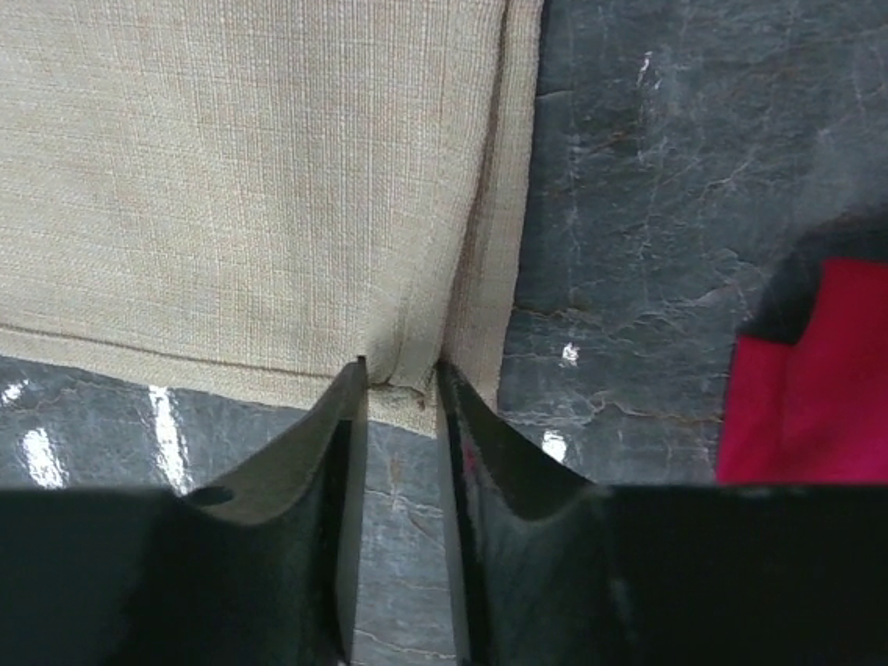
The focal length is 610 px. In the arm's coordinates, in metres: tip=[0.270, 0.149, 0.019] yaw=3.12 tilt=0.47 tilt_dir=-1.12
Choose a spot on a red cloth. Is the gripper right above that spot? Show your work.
Red cloth: pixel (816, 407)
Where the gripper would land: (406, 366)
Gap right in the image ≈ 0.084 m
Gap up in the image ≈ 0.013 m (measured parallel to the ground, though from here the point appears below the landing spot)
Image right, in the arm's axes = (cos(yaw), sin(yaw)) = (cos(3.12), sin(3.12)) = (-1.000, 0.022)
Image up, in the arm's axes = (-sin(yaw), cos(yaw)) = (-0.022, -1.000)
Move = gap right × image right + gap up × image up = 0.084 × (-1.000, 0.022) + 0.013 × (-0.022, -1.000) = (-0.084, -0.011) m
Goal = tip + move = (0.270, 0.149) + (-0.084, -0.011) = (0.186, 0.138) m
Distance to move = √((-0.084)² + (-0.011)²) = 0.085 m
Lined up (within 0.02 m)? 0.085 ≥ 0.02, so no
